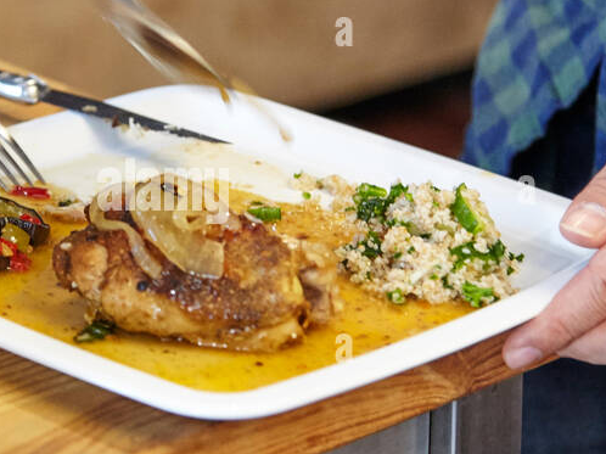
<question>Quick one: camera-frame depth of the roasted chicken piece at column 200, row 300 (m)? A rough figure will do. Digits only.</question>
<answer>0.97</answer>
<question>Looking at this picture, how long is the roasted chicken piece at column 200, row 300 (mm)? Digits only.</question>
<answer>112</answer>
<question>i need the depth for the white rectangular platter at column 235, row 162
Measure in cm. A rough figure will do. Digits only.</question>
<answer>117</answer>
